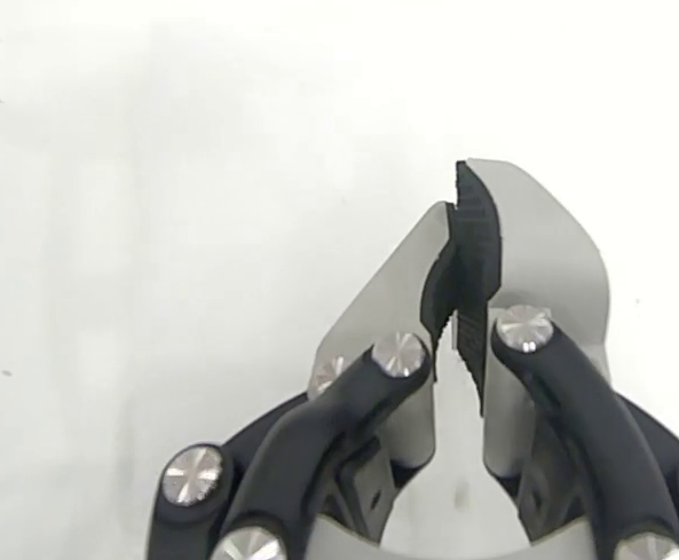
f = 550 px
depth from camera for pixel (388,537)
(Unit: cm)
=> 14.5 centimetres
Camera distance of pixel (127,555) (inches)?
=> 5.9 inches
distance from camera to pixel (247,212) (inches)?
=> 6.3 inches
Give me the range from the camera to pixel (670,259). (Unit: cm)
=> 15.7 centimetres
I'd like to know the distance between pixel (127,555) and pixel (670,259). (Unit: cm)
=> 17.0 centimetres
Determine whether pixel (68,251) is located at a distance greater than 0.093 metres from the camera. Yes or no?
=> Yes
